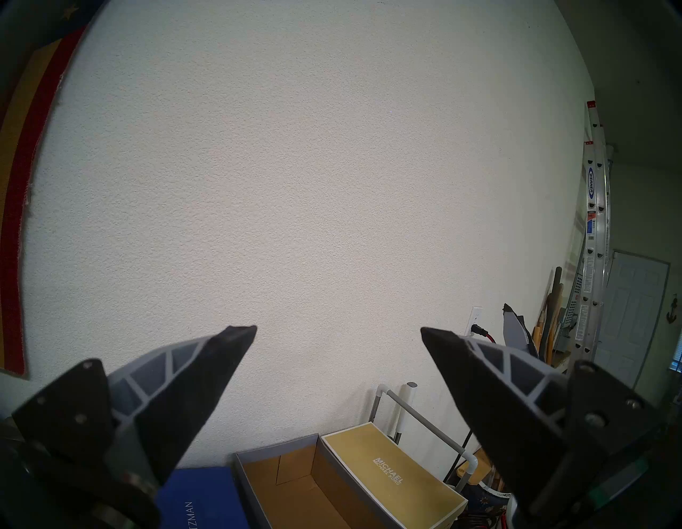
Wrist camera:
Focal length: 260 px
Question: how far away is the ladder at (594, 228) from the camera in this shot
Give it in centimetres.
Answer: It's roughly 139.4 centimetres from the lens.

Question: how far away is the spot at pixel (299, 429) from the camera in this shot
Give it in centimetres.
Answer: It's roughly 56.2 centimetres from the lens.

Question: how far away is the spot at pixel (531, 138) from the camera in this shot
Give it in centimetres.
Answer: It's roughly 90.6 centimetres from the lens.

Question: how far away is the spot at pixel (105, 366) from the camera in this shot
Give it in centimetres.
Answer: It's roughly 33.0 centimetres from the lens.

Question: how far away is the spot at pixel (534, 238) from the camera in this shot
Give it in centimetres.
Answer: It's roughly 107.9 centimetres from the lens.

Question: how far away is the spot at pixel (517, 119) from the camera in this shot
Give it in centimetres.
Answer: It's roughly 81.8 centimetres from the lens.

